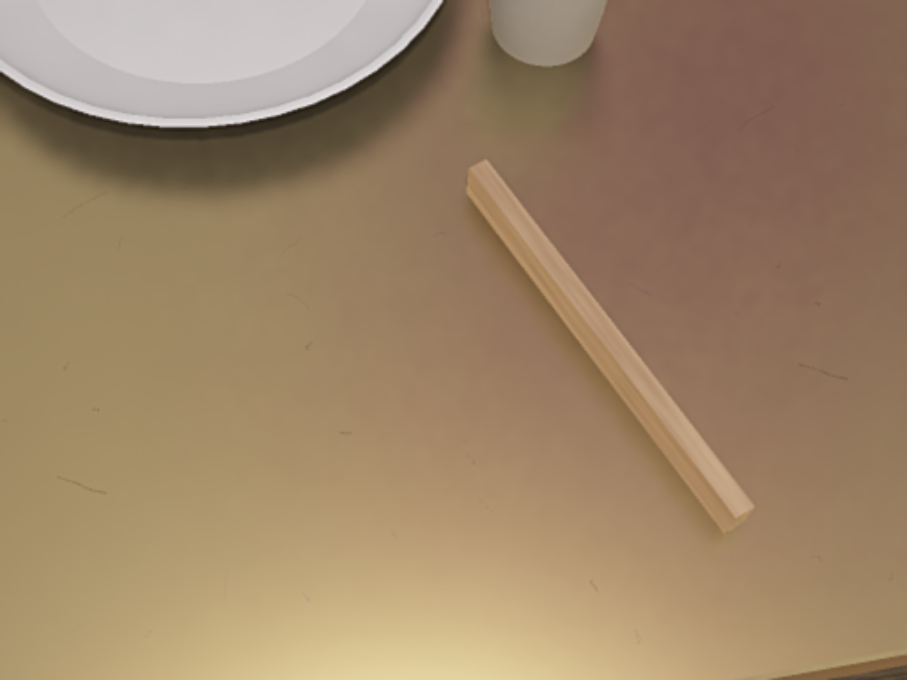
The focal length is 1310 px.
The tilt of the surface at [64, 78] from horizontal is 30 degrees.
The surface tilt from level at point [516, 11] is 88 degrees.
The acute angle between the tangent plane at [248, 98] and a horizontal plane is 29 degrees.
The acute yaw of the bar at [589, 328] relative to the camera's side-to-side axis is 57 degrees.
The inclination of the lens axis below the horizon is 63 degrees.
